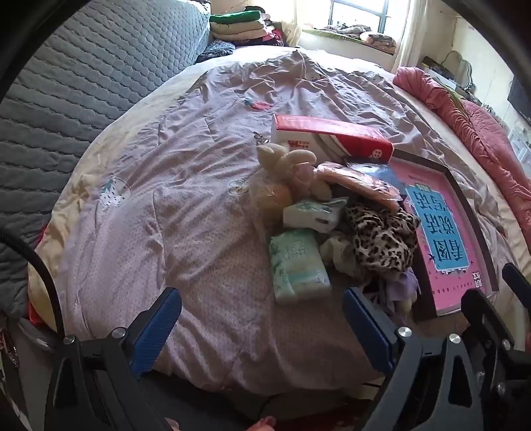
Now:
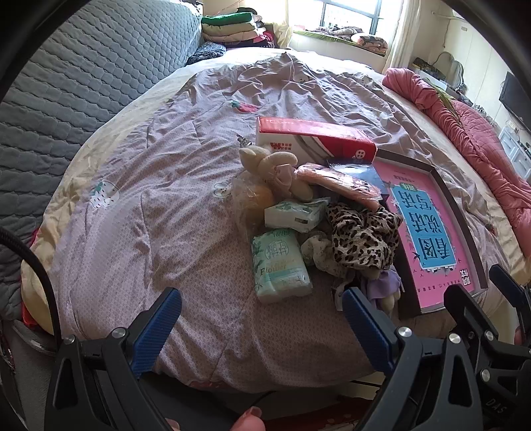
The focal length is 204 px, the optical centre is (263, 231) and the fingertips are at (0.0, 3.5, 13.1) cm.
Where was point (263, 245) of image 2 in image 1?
[281, 245]
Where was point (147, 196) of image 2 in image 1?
[160, 194]
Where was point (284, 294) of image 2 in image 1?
[303, 296]
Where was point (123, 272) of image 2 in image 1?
[134, 272]
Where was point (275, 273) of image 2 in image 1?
[294, 274]
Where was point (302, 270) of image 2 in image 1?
[322, 272]
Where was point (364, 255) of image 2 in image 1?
[385, 256]
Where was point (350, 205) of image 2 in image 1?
[368, 205]
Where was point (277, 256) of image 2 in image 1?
[296, 257]
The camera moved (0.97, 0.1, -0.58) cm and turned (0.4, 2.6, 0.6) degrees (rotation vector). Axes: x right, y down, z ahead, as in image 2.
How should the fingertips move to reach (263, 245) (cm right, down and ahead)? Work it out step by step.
Same point in image 1: (281, 245)
Lens distortion: small
Corrected for the turn = (281, 245) rotated by (-0.4, -2.6, -0.6) degrees = (272, 246)
Shift in x = 272 - 263 = 9 px, too small to triangulate
Depth: about 21.4 cm
Right of the camera = (x - centre x) * depth / focal length = (263 - 263) * 21.4 / 204 = 0.0 cm
Down from the camera = (y - centre y) * depth / focal length = (245 - 231) * 21.4 / 204 = 1.5 cm
Offset = (right, down, depth) - fingertips = (0.0, 1.5, 21.4) - (0.0, 3.5, 13.1) = (0.0, -2.0, 8.3) cm
Would the fingertips close on that exact spot? no
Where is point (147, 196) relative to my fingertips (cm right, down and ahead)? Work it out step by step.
Same point in image 1: (160, 194)
Lens distortion: too large to triangulate
Depth: about 25.9 cm
Right of the camera: about -16.8 cm
Down from the camera: about -5.1 cm
Offset = (right, down, depth) - fingertips = (-16.8, -5.1, 25.9) - (0.0, 3.5, 13.1) = (-16.8, -8.6, 12.8) cm
Would the fingertips close on that exact spot? no
